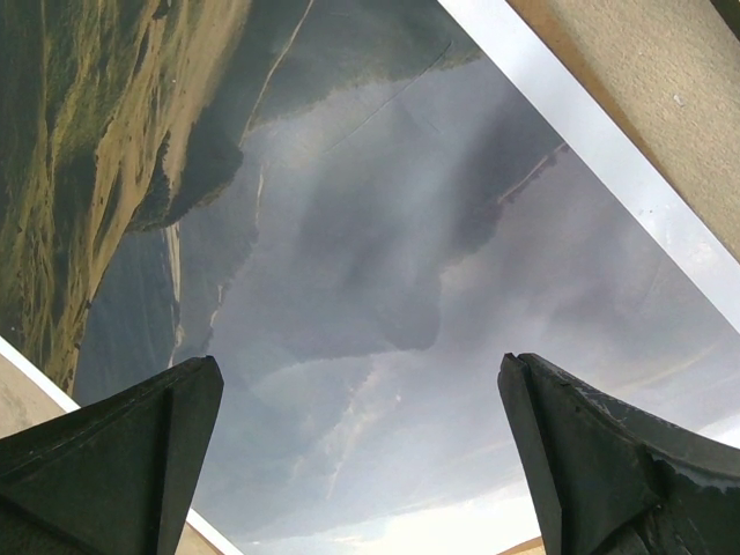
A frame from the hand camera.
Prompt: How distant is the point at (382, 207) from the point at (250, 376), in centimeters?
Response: approx. 10.6 centimeters

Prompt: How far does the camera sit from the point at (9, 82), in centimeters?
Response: approx. 20.2 centimeters

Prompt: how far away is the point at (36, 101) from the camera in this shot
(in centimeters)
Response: approx. 20.1 centimeters

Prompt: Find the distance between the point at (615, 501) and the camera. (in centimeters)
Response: approx. 8.3 centimeters

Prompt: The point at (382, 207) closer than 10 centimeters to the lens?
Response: no

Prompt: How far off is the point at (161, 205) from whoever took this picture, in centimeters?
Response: approx. 20.2 centimeters

